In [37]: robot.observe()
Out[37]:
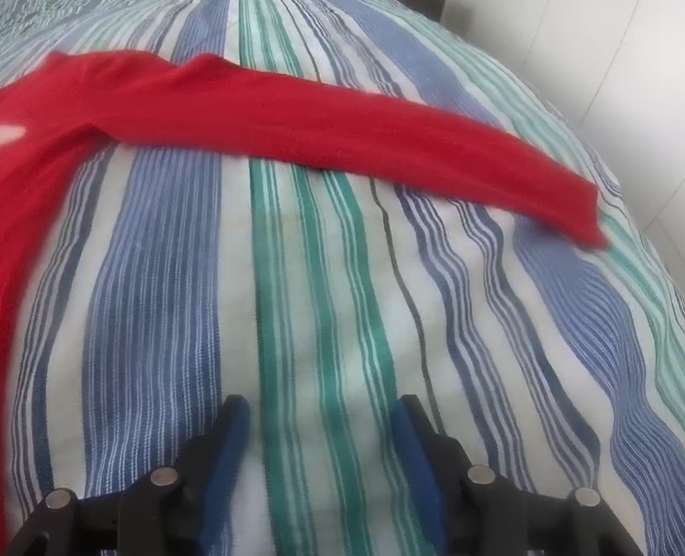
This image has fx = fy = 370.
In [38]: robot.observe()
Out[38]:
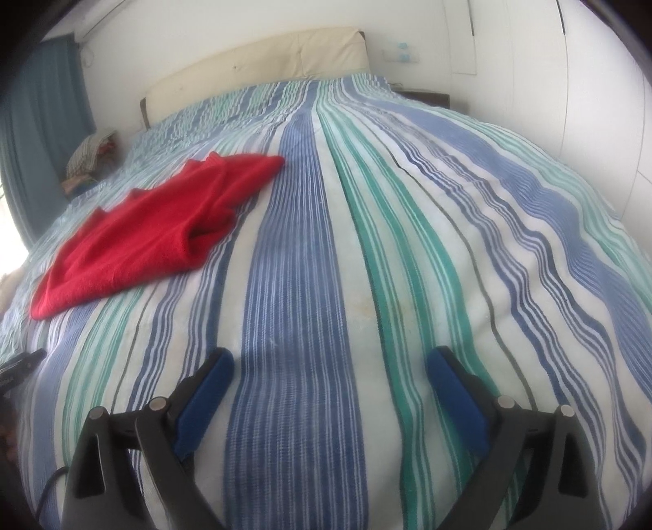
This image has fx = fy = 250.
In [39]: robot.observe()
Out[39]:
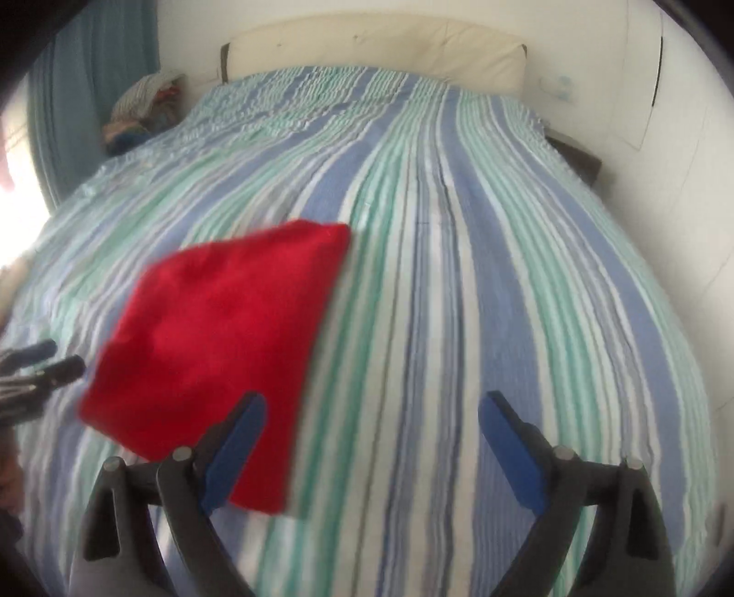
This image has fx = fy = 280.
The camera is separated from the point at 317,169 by 40 centimeters.
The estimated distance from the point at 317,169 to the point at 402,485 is 43 centimeters.
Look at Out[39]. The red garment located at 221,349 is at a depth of 18 centimeters.
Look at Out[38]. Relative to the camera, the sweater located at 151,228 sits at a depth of 19 centimeters.
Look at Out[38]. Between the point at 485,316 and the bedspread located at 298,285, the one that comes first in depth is the point at 485,316.
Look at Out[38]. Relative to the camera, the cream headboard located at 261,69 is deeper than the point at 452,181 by 90 centimeters.
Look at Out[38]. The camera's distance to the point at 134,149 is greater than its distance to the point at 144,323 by 105 centimeters.
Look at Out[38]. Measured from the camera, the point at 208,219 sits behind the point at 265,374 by 8 centimeters.
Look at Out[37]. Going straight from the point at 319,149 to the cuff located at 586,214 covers 18 centimeters.
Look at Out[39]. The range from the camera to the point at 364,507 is 14 centimeters.
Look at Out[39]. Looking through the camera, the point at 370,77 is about 89 centimeters away.
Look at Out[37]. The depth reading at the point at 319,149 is 20 centimeters.
